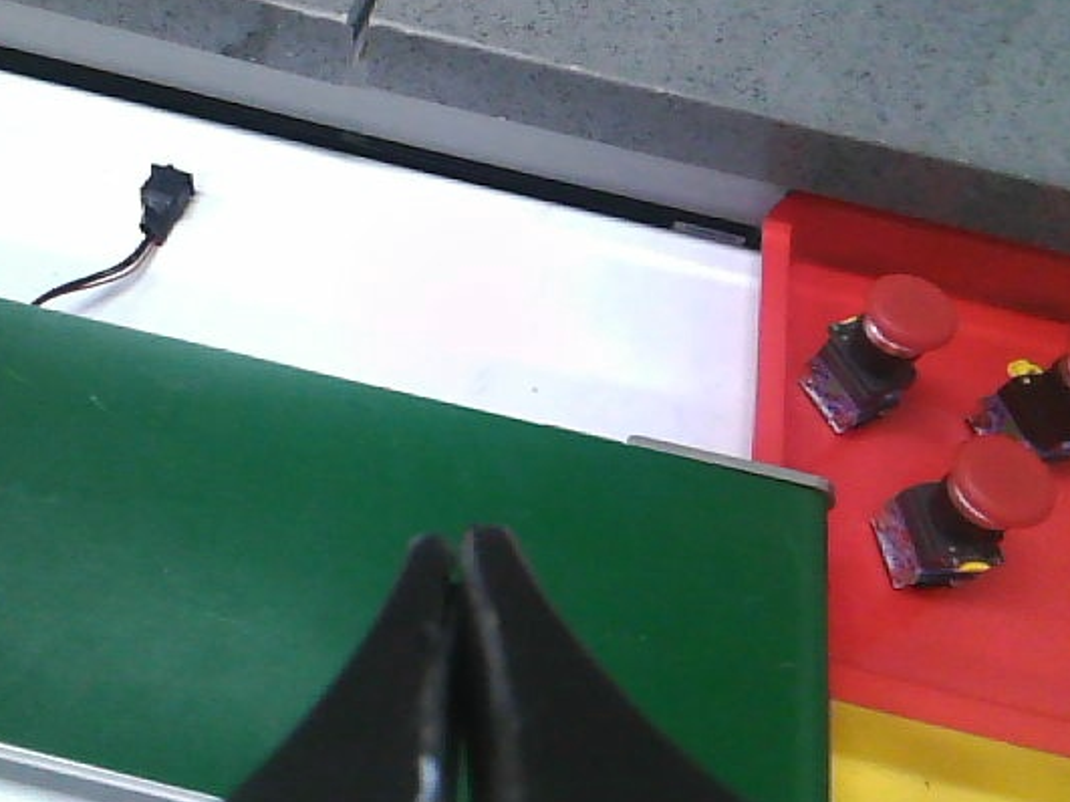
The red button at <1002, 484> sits 14 inches from the camera.
